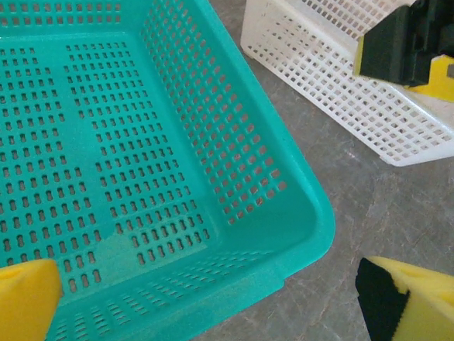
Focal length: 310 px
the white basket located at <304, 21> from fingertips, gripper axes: Right by 10.2 cm, up by 6.6 cm, forward by 28.2 cm.
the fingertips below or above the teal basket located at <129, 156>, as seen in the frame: Below.
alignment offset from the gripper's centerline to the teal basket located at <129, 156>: Left by 7.4 cm, down by 5.1 cm.
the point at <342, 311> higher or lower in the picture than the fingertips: Lower.
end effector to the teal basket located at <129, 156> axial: 19.5 cm.
